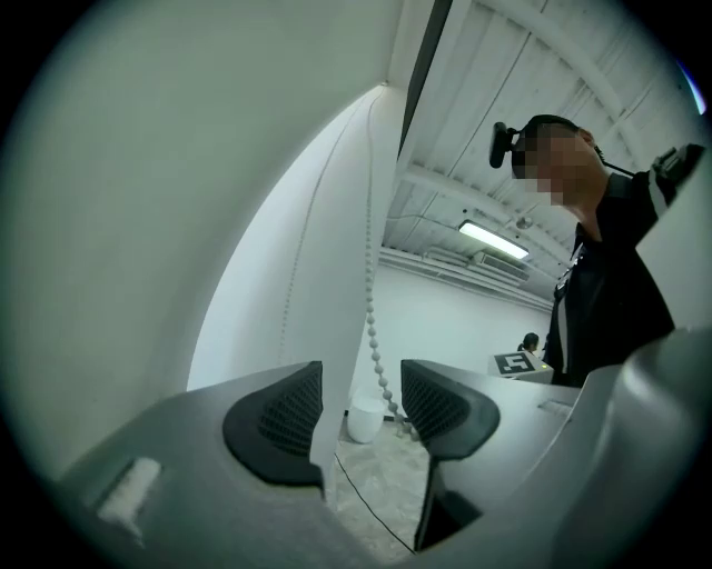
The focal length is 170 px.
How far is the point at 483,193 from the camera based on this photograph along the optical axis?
4.861ft

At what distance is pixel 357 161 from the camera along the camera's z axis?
1.063 feet

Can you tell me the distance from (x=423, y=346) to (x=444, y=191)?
228.7cm

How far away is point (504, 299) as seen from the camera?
2.789m

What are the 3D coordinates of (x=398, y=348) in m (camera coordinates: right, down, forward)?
(0.670, 1.101, 2.536)

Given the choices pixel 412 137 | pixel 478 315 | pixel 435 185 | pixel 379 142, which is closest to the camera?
pixel 379 142

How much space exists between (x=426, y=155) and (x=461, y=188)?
0.500 metres

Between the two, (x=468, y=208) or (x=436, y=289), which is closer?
(x=468, y=208)

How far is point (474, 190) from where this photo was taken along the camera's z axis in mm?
1475

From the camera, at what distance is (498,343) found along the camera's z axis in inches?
103.16

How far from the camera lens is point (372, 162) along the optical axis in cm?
33.0

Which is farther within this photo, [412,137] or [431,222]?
[431,222]

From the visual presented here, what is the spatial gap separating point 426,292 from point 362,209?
110.45 inches

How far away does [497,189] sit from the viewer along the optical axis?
1.371m

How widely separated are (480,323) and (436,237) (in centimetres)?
187.9

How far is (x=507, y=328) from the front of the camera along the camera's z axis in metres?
2.706

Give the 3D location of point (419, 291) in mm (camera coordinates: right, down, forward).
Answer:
(1088, 203, 2789)
